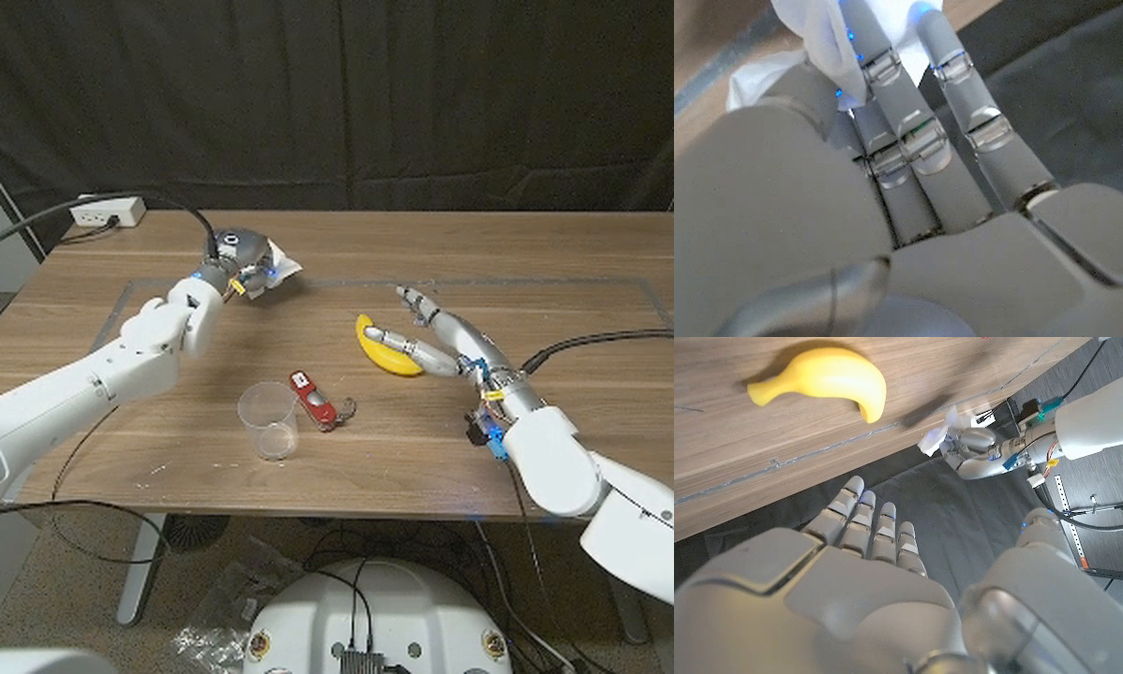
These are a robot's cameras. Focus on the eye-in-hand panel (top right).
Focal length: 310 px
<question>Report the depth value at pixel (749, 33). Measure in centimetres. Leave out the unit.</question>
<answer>18.3</answer>
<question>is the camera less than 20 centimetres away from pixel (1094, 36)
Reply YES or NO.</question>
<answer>NO</answer>
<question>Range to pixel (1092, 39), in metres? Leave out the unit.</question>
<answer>0.370</answer>
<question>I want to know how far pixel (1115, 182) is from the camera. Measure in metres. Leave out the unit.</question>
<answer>0.379</answer>
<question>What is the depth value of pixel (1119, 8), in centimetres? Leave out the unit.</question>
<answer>35.9</answer>
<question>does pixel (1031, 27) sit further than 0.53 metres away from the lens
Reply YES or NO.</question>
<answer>NO</answer>
